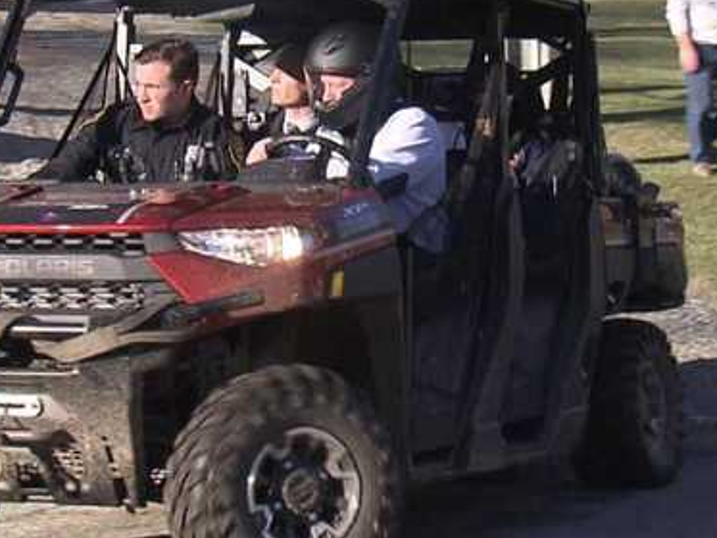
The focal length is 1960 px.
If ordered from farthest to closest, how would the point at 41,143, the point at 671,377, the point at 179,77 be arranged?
the point at 41,143, the point at 671,377, the point at 179,77

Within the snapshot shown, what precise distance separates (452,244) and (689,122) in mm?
9263

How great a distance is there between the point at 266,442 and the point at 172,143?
1.51m

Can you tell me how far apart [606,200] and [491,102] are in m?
1.20

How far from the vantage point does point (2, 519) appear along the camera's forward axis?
25.0 feet

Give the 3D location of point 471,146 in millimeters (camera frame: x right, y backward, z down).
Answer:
(407, -7067, -438)

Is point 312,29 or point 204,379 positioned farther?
point 312,29

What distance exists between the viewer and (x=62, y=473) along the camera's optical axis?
5.93 m

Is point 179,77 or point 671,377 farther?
point 671,377

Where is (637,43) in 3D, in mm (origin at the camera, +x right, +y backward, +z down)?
(4303, -30493, -3492)

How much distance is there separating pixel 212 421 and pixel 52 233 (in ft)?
2.43

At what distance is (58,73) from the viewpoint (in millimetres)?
16650

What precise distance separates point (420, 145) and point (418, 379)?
0.79m

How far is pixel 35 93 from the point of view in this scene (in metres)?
16.7

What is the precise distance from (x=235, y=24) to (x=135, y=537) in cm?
200

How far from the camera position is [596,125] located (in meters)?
8.20

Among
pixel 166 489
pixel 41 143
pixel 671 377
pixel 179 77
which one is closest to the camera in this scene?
pixel 166 489

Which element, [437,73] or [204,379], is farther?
[437,73]

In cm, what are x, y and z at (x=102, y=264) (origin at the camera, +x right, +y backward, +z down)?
(-76, -579, -1)

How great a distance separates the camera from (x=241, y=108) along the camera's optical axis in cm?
791

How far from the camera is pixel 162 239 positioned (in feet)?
18.9

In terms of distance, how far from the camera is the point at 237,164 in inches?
273

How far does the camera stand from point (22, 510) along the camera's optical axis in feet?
25.5
